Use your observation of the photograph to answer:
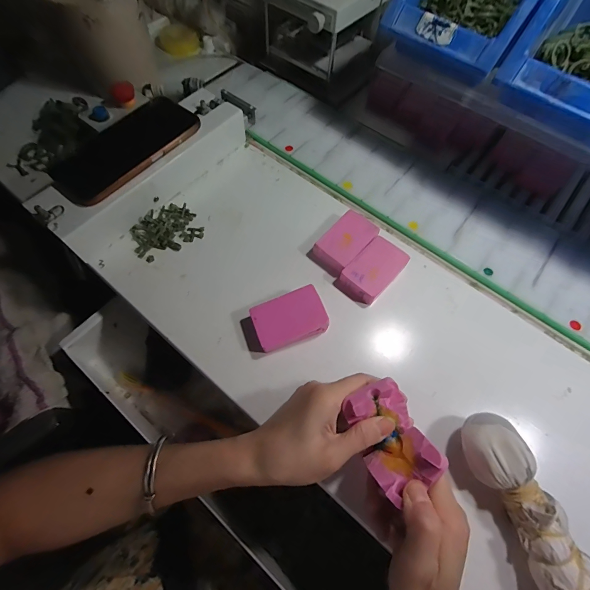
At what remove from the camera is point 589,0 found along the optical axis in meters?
0.34

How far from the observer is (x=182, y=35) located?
0.56 meters

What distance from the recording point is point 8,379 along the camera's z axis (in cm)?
36.1

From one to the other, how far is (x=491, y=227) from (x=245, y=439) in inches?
13.91

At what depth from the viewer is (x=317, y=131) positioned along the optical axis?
455 mm

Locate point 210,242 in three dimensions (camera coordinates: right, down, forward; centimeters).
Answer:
(-9.7, -6.0, 37.8)

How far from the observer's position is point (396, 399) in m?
0.25

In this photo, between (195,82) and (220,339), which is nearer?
(220,339)

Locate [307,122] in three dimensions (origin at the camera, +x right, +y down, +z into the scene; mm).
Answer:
(18, -241, 462)

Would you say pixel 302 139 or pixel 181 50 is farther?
pixel 181 50

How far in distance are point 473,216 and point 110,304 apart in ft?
1.46

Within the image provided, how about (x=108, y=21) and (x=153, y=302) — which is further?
(x=108, y=21)

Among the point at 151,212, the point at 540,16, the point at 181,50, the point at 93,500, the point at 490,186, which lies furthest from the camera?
the point at 181,50

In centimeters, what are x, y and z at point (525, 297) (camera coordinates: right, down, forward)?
(24.5, 0.2, 35.1)

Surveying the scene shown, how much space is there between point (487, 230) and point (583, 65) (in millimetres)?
164

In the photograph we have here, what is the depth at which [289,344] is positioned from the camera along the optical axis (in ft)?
1.04

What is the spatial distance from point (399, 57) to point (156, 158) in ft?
0.96

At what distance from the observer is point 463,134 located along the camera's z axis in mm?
452

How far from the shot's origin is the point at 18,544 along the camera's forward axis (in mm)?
231

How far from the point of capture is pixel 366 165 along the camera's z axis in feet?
1.39

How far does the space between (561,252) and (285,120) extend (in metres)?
0.38

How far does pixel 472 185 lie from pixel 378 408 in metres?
0.34

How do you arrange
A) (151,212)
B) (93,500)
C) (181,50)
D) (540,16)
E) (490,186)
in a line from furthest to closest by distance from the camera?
(181,50) > (490,186) > (151,212) > (540,16) > (93,500)
